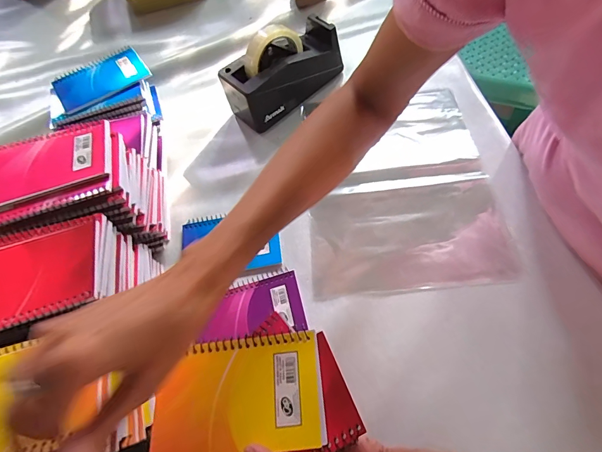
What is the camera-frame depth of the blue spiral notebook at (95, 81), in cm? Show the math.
Opposite edges: (58, 101), (143, 60)
Actual size across the line of sight ≈ 14.5 cm
Size in the image = √((143 − 58)² + (101 − 60)²) = 94 px
Focal length ≈ 360 px
Depth = focal length × actual size ÷ size in the image = 360 × 14.5 ÷ 94 = 55.5 cm
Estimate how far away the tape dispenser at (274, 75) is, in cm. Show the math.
Opposite edges: (231, 108), (334, 25)
Actual size across the line of sight ≈ 21.3 cm
Size in the image = √((334 − 231)² + (108 − 25)²) = 132 px
Depth = focal length × actual size ÷ size in the image = 360 × 21.3 ÷ 132 = 58.1 cm
